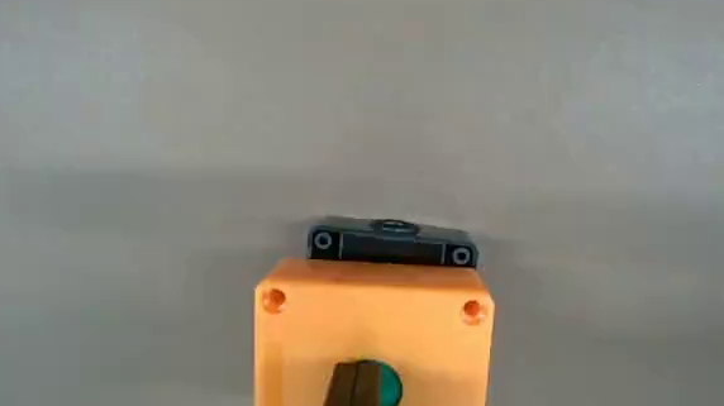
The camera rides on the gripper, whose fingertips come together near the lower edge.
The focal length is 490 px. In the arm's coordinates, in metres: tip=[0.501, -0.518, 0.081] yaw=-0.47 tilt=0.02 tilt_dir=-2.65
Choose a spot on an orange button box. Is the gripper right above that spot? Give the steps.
Orange button box: at (372, 345)
Spot straight below the gripper: (373, 311)
Offset right in the image ≈ 0.005 m
Offset up in the image ≈ 0.013 m, after correcting for the viewing angle (in raw pixels, the point is below the landing spot)
Image right, in the arm's axes = (cos(yaw), sin(yaw)) = (cos(-0.47), sin(-0.47)) = (0.892, -0.453)
Image up, in the arm's axes = (-sin(yaw), cos(yaw)) = (0.453, 0.892)
Move = offset right × image right + offset up × image up = 0.005 × (0.892, -0.453) + 0.013 × (0.453, 0.892) = (0.010, 0.009) m
Goal = tip + move = (0.501, -0.518) + (0.010, 0.009) = (0.511, -0.509) m
Distance to move = √(0.010² + 0.009²) = 0.013 m
Lined up (within 0.02 m)? 0.013 < 0.02, so yes
